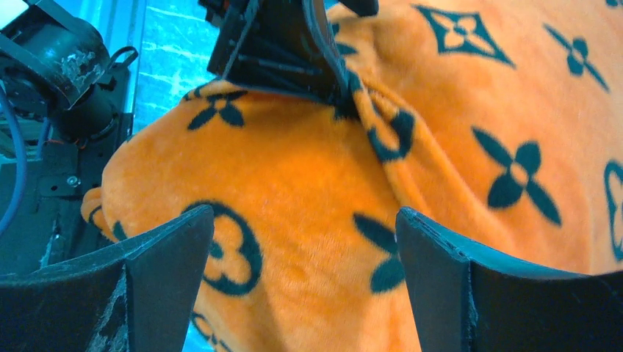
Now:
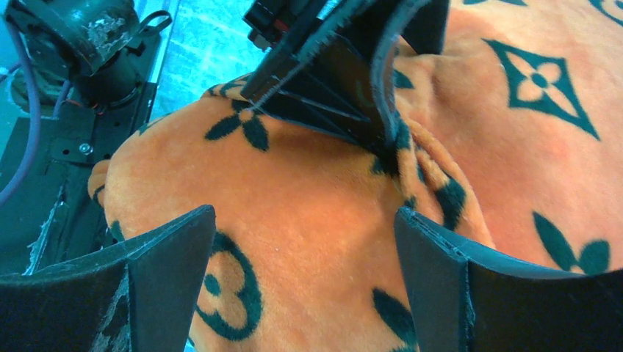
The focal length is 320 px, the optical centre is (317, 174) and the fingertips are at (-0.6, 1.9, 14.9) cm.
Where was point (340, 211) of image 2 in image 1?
[314, 158]
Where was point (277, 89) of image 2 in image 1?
[236, 54]
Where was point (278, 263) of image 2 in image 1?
[269, 212]
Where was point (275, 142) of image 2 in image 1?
[249, 117]
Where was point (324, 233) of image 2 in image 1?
[303, 178]
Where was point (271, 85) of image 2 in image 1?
[230, 51]
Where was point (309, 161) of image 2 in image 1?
[281, 125]
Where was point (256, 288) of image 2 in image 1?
[253, 240]
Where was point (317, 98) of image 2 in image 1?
[272, 57]
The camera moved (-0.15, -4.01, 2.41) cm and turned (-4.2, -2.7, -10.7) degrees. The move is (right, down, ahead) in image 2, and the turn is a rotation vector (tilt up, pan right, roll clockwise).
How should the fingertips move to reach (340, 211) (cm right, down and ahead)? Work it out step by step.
Same point in image 1: (314, 158)
Lens distortion: small
Corrected for the turn = (314, 158) rotated by (4.2, 2.7, 10.7) degrees = (334, 136)
Disparity in y = 136 - 211 = -75 px
Pixels from centre = 136 - 174 = -38 px
Depth = (focal length * move down - pixels from centre * move ahead) / disparity = (320 * (-4.01) - (-38) * 2.41) / (-75) = (-1283.2 - (-91.58)) / (-75) = -1191.62 / (-75) = 15.9 cm
Right of the camera = (x - centre x) * depth / focal length = (340 - 317) * 15.9 / 320 = 1.1 cm
Down from the camera = (y - centre y) * depth / focal length = (211 - 174) * 15.9 / 320 = 1.8 cm
From the fingertips = (right, down, depth) - fingertips = (1.1, 1.8, 15.9) - (-0.6, 1.9, 14.9) = (1.7, -0.1, 1.0) cm
Between the fingers? maybe
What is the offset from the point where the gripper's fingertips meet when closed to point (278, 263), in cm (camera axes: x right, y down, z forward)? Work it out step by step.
Same point in image 1: (269, 212)
Lens distortion: small
Corrected for the turn = (269, 212) rotated by (4.2, 2.7, 10.7) degrees = (280, 180)
Disparity in y = 180 - 263 = -83 px
Pixels from centre = 180 - 174 = 6 px
Depth = (focal length * move down - pixels from centre * move ahead) / disparity = (320 * (-4.01) - 6 * 2.41) / (-83) = (-1283.2 - 14.46) / (-83) = -1297.66 / (-83) = 15.6 cm
Right of the camera = (x - centre x) * depth / focal length = (278 - 317) * 15.6 / 320 = -1.9 cm
Down from the camera = (y - centre y) * depth / focal length = (263 - 174) * 15.6 / 320 = 4.3 cm
From the fingertips = (right, down, depth) - fingertips = (-1.9, 4.3, 15.6) - (-0.6, 1.9, 14.9) = (-1.3, 2.4, 0.7) cm
Between the fingers? no
